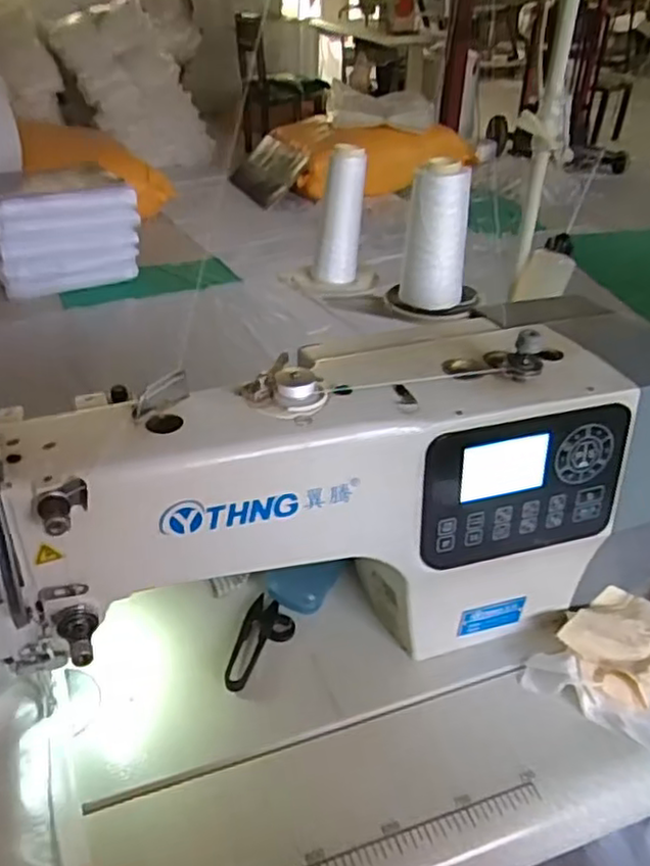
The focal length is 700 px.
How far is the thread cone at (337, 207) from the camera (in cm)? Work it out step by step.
Endpoints: (353, 145), (332, 287)
Actual size ≈ 18.4 cm
Apparent size = sqrt((353 - 332)^2 + (287 - 145)^2) = 144 px
Distance from the camera = focal length * actual size / apparent size = 700 * 18.4 / 144 = 89.4 cm
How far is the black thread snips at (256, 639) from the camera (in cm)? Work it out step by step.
Endpoints: (291, 617), (224, 686)
Actual size ≈ 7.6 cm
Apparent size = sqrt((291 - 224)^2 + (686 - 617)^2) = 96 px
Distance from the camera = focal length * actual size / apparent size = 700 * 7.6 / 96 = 55.4 cm
